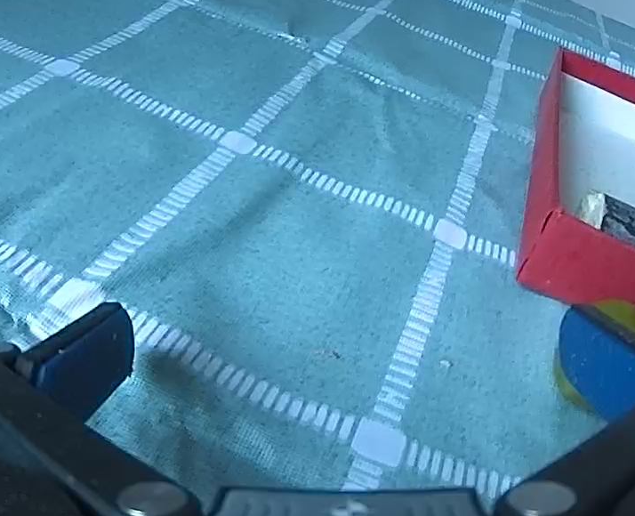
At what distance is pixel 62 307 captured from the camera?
0.565 feet

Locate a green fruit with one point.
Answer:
(626, 317)

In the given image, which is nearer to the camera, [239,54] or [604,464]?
[604,464]

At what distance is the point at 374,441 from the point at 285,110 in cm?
16.6

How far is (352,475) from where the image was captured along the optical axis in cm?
15.8

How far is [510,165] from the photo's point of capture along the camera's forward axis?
29.9 cm

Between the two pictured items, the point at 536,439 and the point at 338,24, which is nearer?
the point at 536,439

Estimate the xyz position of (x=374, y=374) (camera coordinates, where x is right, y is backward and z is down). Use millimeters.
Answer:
(16, -187, 33)

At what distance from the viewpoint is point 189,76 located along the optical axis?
0.284m

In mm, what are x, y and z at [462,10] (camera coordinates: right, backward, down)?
(112, -475, -189)

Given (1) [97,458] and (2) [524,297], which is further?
(2) [524,297]

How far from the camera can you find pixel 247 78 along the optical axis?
0.969ft

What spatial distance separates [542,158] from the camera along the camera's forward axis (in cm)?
25.9

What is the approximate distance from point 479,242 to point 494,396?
75 mm

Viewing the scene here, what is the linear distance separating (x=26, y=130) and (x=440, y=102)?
20.8 cm

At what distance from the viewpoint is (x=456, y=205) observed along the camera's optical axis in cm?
26.3

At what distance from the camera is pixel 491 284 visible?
231 millimetres
